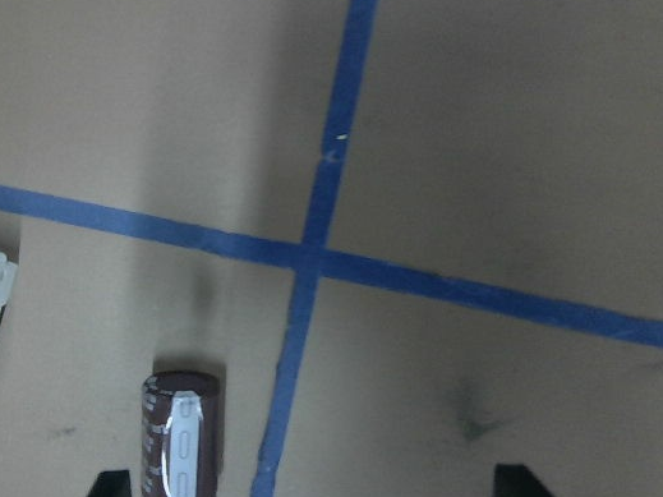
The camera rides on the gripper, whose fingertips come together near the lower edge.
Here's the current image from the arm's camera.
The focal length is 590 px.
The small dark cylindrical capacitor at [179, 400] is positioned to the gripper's left.
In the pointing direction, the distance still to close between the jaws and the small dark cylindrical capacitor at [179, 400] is 0.054 metres.
